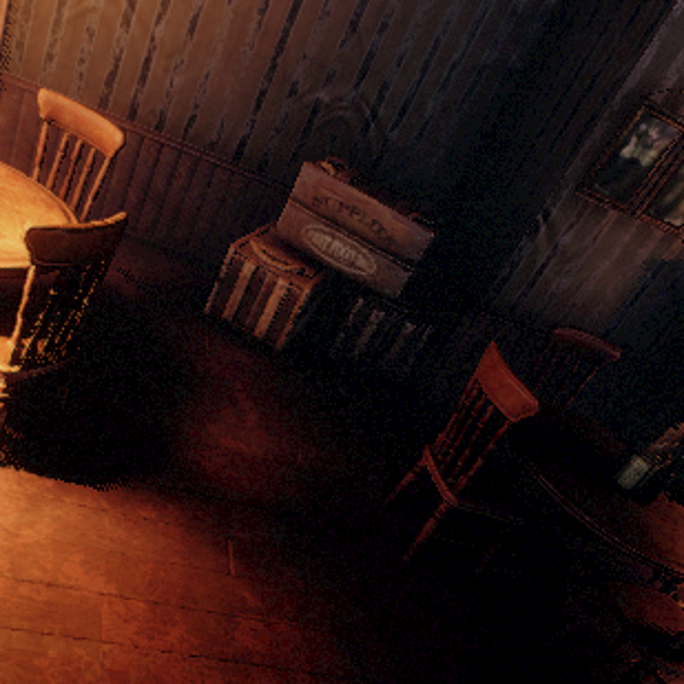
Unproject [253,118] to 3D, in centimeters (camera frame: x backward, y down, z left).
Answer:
(-587, -173, 75)

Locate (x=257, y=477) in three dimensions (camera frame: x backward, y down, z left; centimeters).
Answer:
(-396, 78, 50)

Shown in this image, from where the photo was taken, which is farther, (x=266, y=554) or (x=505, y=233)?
(x=505, y=233)

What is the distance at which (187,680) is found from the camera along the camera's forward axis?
2.61 meters

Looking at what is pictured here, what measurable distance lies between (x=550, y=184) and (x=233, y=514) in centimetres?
334

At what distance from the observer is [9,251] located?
3.18m

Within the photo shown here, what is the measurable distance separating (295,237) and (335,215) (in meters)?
0.35

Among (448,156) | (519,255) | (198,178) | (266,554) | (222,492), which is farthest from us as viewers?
(448,156)

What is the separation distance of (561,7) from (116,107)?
3.46 m

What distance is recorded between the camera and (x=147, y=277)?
5511mm

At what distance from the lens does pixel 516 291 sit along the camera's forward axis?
5711mm

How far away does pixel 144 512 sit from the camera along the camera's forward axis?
10.8 ft

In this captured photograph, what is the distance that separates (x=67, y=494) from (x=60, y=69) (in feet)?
11.8

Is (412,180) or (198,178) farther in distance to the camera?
(412,180)

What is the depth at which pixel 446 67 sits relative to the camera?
6053mm

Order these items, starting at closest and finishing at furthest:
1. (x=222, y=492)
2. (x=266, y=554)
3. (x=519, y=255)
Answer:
(x=266, y=554), (x=222, y=492), (x=519, y=255)

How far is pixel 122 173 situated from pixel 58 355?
3.01 meters

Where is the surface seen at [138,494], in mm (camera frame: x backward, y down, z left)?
(-3390, 769, 1032)

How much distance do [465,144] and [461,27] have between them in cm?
89

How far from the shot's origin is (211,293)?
5299 millimetres

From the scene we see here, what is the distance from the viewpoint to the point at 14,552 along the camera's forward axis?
108 inches

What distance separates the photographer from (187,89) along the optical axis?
18.5ft

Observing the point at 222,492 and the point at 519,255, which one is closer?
the point at 222,492
